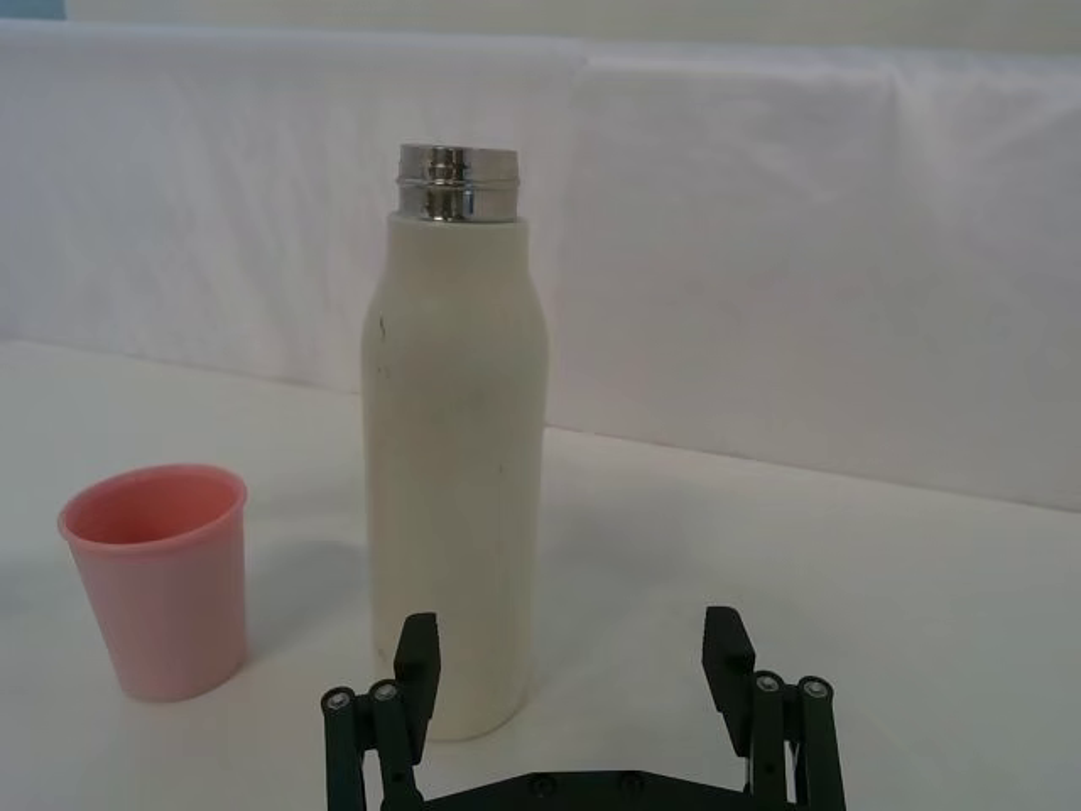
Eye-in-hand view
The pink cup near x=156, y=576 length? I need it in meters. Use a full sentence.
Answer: The longest side of the pink cup near x=156, y=576 is approximately 0.10 meters.
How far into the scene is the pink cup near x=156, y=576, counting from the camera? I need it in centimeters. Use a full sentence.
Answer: The estimated depth of the pink cup near x=156, y=576 from the camera is 25 centimeters.
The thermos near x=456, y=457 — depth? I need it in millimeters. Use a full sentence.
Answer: Along the camera's viewing axis, the thermos near x=456, y=457 is 223 millimeters out.
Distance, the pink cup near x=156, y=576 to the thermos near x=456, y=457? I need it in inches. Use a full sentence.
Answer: Taking depth into account, the pink cup near x=156, y=576 and the thermos near x=456, y=457 are 5 inches apart.
